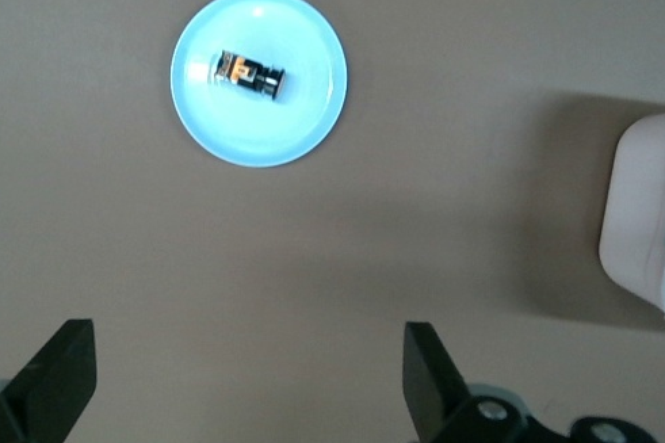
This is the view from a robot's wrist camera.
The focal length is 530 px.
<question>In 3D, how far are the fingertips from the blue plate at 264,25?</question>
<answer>445 millimeters</answer>
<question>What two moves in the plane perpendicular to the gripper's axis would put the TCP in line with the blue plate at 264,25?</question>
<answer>left: 9 millimeters and up: 163 millimeters</answer>
